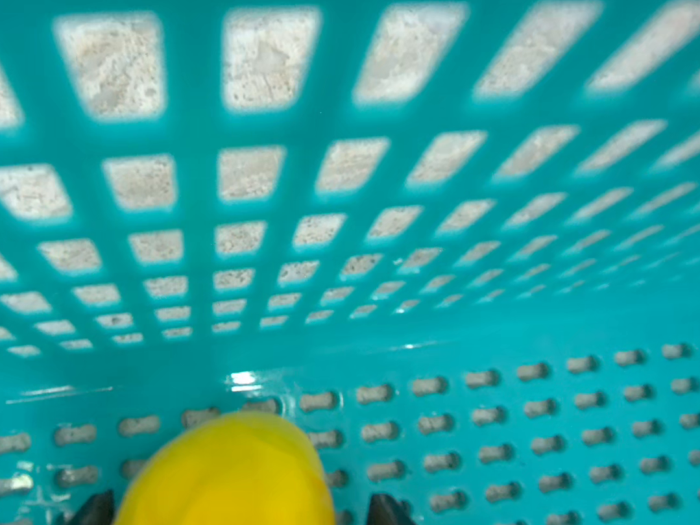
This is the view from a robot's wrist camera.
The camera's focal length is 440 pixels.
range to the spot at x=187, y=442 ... 7.9 cm
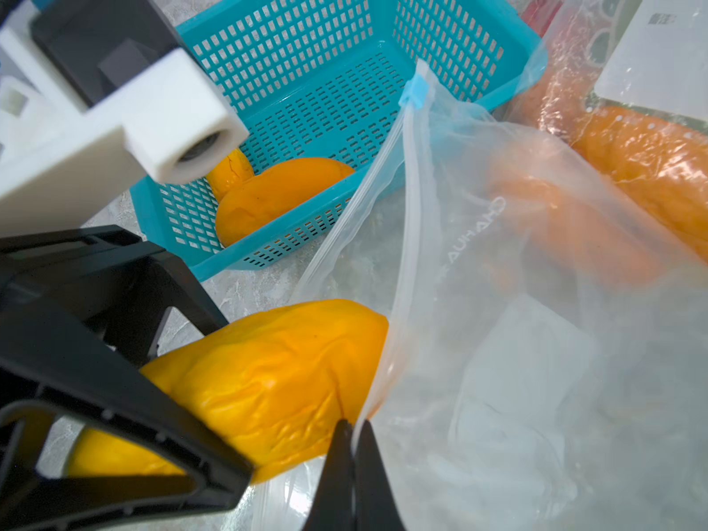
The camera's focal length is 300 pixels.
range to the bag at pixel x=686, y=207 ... 19.2 cm
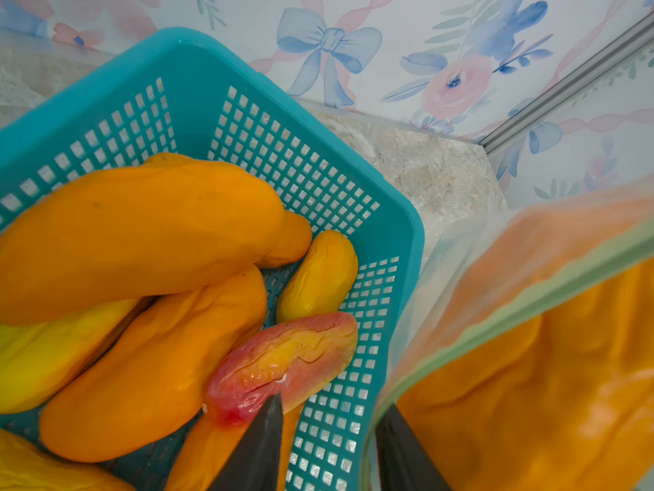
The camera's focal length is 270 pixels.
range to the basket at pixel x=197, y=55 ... 21.2 cm
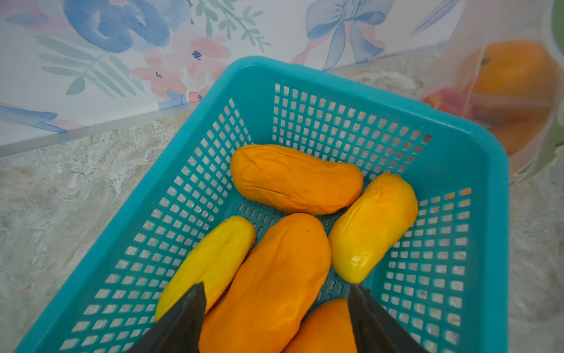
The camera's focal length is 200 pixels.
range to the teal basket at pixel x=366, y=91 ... 19.0 cm
